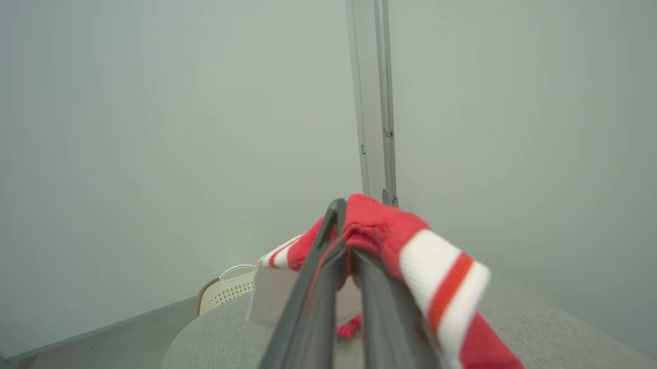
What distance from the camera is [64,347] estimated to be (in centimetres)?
65.3

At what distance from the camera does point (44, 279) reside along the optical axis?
60.1cm

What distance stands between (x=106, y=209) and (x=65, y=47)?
320 millimetres

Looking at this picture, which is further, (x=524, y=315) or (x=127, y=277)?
(x=127, y=277)

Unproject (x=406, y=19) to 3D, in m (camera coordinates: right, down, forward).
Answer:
(0.179, -0.377, 0.631)

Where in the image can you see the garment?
(385, 224)

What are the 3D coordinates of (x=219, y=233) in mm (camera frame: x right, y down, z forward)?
(-276, 127, 729)

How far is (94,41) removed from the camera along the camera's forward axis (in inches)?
20.87

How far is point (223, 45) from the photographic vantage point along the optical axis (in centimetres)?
59.6

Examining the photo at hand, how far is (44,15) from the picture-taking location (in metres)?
0.50

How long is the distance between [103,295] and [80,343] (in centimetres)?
13.9

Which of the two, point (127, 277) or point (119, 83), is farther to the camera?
point (127, 277)

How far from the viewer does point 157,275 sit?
0.70 metres

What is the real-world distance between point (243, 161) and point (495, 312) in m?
0.58

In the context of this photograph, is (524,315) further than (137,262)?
No

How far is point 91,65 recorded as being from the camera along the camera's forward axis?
0.54m

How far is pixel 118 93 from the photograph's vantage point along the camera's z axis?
562mm

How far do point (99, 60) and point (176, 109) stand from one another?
158mm
